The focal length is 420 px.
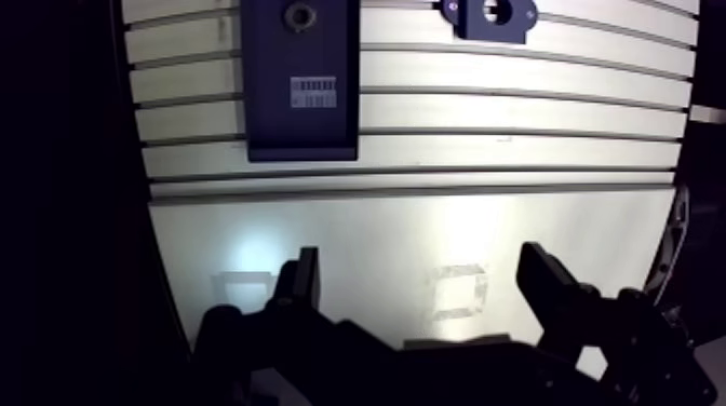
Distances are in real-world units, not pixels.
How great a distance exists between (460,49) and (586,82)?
0.594 ft

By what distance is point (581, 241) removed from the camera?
0.552m

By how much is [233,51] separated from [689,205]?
0.740 metres

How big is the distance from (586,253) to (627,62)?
29.4cm

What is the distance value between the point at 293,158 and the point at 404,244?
0.620ft

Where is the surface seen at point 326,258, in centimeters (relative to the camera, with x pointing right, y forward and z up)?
(-2.7, 54.7, -6.8)

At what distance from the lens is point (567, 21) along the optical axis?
0.429 metres

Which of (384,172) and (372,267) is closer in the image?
(384,172)

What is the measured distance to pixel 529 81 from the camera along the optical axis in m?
0.459

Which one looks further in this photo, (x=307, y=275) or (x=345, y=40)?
(x=345, y=40)

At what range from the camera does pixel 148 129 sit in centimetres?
46.8

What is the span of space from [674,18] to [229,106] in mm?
630

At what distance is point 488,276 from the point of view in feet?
1.877

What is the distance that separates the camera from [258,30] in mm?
419

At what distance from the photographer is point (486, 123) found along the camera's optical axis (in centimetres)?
48.3

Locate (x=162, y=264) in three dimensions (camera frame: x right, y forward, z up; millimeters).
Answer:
(-263, 547, -81)

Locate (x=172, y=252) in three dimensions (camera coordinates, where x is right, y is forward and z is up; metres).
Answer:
(-0.240, 0.533, -0.062)

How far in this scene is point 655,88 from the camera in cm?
45.9

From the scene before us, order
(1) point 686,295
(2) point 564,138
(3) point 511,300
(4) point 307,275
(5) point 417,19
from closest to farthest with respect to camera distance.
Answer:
(4) point 307,275 → (5) point 417,19 → (2) point 564,138 → (3) point 511,300 → (1) point 686,295

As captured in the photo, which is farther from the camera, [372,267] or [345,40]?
[372,267]

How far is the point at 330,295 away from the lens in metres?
0.576

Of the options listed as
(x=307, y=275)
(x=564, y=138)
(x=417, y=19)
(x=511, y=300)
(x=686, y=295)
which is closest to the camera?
(x=307, y=275)

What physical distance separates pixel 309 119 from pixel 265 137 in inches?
2.20
